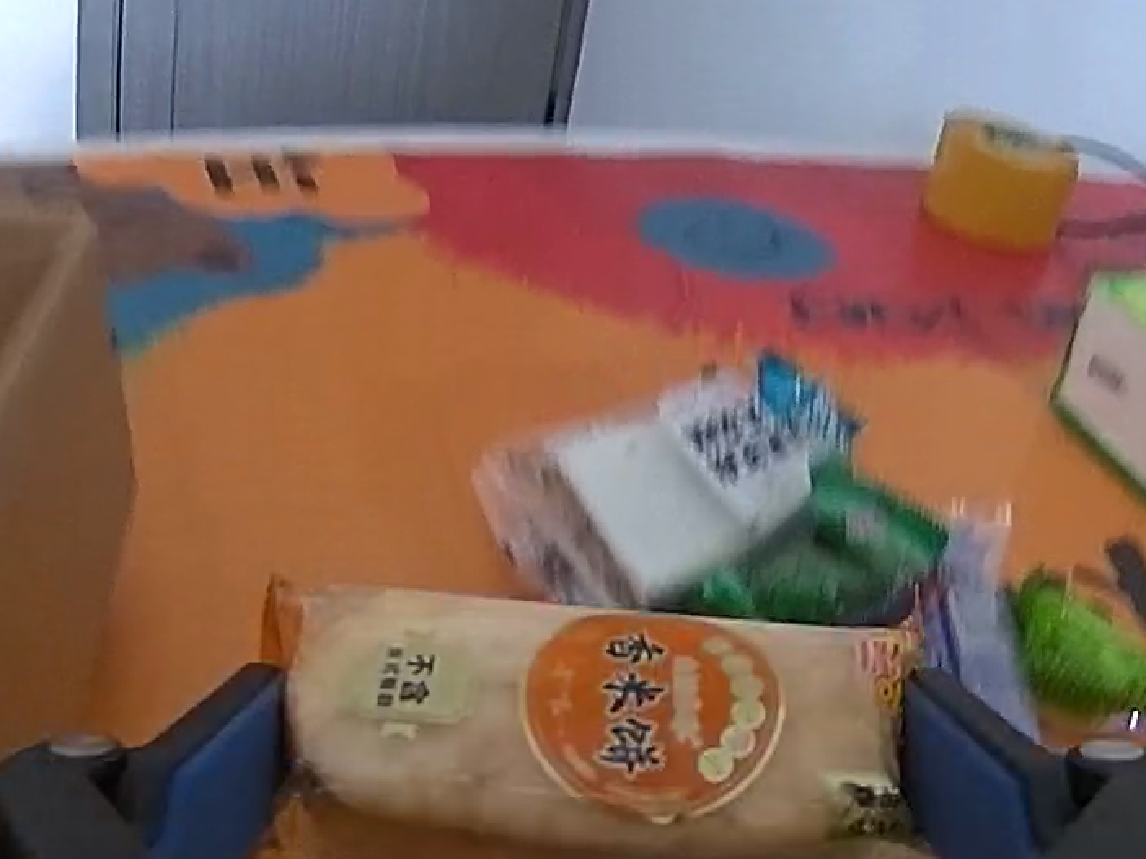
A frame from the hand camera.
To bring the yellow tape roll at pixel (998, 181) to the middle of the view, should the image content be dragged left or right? left
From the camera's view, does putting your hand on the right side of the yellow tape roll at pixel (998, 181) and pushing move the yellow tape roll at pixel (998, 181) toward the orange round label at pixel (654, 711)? yes
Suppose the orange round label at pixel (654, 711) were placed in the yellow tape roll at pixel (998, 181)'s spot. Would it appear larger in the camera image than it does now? no
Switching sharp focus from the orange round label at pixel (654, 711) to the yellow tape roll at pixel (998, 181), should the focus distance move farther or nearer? farther
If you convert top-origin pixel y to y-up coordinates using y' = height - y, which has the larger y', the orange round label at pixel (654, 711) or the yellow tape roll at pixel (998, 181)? the yellow tape roll
